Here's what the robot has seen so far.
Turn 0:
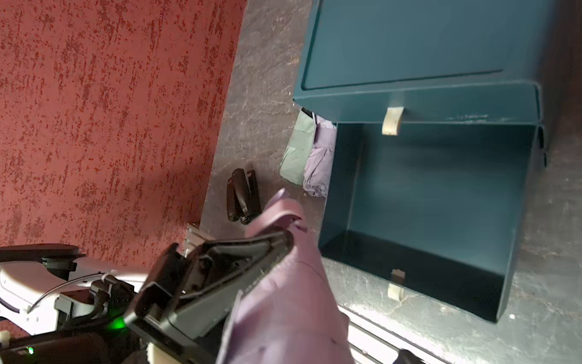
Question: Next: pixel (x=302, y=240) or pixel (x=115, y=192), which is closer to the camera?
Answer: Pixel (x=302, y=240)

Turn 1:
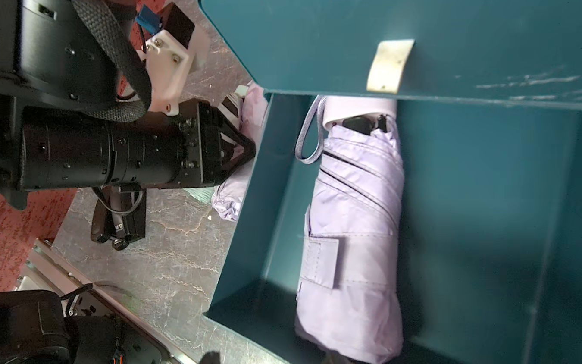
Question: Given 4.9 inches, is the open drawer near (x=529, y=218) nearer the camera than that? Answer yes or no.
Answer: No

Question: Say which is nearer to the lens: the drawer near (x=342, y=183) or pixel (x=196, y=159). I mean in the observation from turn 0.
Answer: The drawer near (x=342, y=183)

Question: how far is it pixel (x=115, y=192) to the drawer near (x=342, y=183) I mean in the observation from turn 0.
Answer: 21.7 inches

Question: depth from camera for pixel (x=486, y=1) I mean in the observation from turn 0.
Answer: 8.0 inches

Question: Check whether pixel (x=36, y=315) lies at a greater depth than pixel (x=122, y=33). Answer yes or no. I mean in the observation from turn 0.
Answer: No

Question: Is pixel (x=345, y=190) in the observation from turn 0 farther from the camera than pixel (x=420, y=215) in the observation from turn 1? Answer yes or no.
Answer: Yes

